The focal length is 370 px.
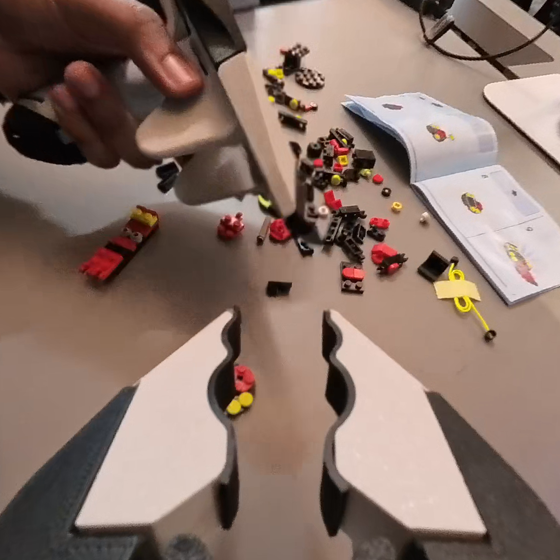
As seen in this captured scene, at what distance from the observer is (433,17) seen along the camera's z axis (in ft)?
1.898

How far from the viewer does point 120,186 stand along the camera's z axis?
0.297 metres

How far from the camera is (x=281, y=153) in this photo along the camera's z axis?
16.8 cm

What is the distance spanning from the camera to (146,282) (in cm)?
24.6

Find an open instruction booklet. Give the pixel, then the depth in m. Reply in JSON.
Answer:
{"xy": [478, 199], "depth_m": 0.345}

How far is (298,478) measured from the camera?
0.180 metres

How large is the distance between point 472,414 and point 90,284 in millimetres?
252

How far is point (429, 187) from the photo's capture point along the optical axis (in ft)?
1.123

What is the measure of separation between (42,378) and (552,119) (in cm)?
54.9

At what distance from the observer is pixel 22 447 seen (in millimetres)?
173

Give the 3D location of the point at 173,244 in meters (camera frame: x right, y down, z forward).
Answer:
(-0.075, -0.021, 0.269)

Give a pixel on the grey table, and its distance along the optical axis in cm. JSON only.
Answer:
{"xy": [512, 382], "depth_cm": 23.6}

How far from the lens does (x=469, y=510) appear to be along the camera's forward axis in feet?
0.192

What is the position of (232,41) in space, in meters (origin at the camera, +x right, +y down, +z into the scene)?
(-0.019, -0.092, 0.170)
